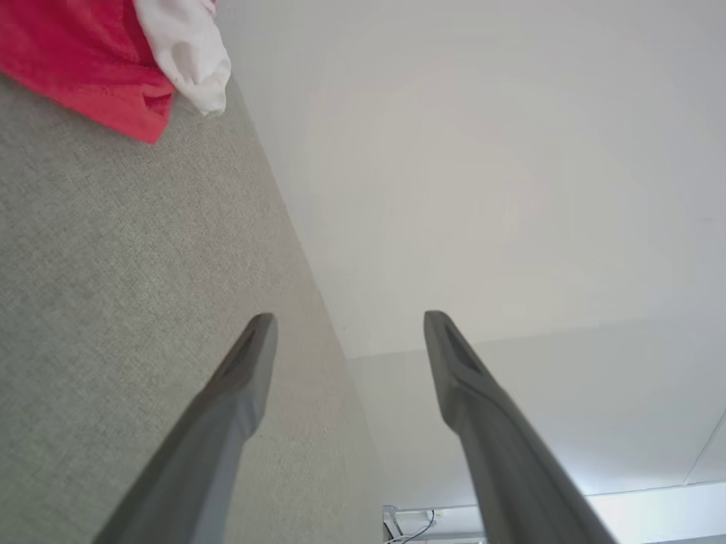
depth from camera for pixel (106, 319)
6.2 inches
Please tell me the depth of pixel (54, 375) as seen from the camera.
5.2 inches
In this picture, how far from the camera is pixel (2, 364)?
4.6 inches
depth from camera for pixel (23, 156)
5.3 inches
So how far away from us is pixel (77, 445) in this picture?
5.4 inches
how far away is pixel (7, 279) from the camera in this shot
4.9 inches
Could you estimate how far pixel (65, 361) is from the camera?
5.4 inches
